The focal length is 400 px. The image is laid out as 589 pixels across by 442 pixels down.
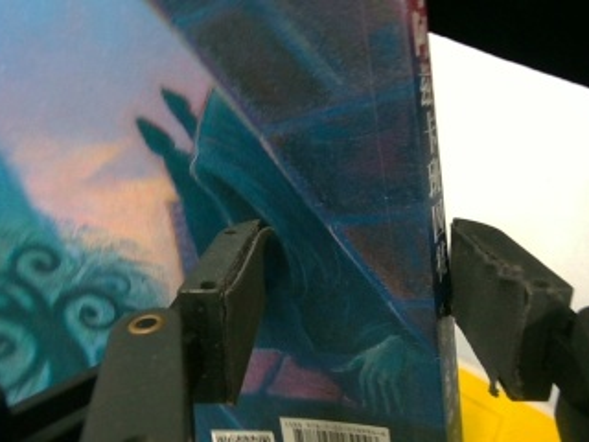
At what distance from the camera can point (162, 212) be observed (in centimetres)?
12.1

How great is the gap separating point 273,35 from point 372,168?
0.121 feet

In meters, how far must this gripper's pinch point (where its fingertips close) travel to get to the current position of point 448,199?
0.159

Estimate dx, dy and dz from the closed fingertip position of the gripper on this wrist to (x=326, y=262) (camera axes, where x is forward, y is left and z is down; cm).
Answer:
(-1.7, 1.1, 0.2)

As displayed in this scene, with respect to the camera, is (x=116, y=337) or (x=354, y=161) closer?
(x=116, y=337)

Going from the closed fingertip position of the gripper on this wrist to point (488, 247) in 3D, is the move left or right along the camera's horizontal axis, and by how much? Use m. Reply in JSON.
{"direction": "right", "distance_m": 0.022}

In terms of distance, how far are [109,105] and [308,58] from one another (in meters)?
0.059

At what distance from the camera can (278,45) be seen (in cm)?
8.9

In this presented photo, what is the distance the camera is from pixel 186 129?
4.13 inches

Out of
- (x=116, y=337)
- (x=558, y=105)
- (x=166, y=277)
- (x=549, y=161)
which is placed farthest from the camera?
(x=558, y=105)

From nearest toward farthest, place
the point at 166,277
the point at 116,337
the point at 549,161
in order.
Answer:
the point at 116,337 < the point at 166,277 < the point at 549,161

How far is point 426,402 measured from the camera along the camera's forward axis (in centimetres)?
9.3

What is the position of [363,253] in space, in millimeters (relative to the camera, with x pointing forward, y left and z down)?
(91, -16, 7)

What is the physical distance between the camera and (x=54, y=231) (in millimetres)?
134

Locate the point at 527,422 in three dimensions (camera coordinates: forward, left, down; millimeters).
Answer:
(147, -90, 78)

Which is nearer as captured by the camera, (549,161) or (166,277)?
(166,277)

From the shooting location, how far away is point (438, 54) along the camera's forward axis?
36.8 centimetres

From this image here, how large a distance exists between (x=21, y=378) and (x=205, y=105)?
13.2cm

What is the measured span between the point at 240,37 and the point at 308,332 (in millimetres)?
72

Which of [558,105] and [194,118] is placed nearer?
[194,118]

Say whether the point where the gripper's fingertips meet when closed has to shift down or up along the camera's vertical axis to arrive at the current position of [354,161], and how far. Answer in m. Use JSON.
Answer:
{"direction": "up", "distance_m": 0.021}

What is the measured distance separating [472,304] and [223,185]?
7.6cm

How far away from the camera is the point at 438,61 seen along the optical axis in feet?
1.179

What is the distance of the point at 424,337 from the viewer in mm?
90

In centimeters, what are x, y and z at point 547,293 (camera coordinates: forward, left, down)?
(6.3, -4.2, 1.2)

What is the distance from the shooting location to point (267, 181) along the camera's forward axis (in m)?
0.113

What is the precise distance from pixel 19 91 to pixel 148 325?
97 mm
